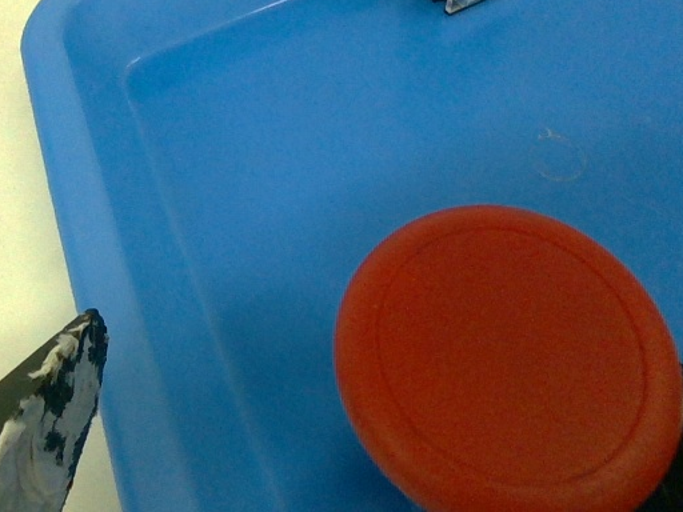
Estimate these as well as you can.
### The red button near (507, 359) is the target. Which way does the shallow blue tray near (255, 102) have to move in the image to reach it, right or left?
(A) right (B) left
A

### The shallow blue tray near (255, 102) remains still. In the picture, must the red button near (507, 359) travel down or up to get to it?
(A) up (B) down
A

### hey, quick one: if someone slid the red button near (507, 359) over to the shallow blue tray near (255, 102), would it be getting closer to the camera or farther from it?
(A) closer (B) farther
B

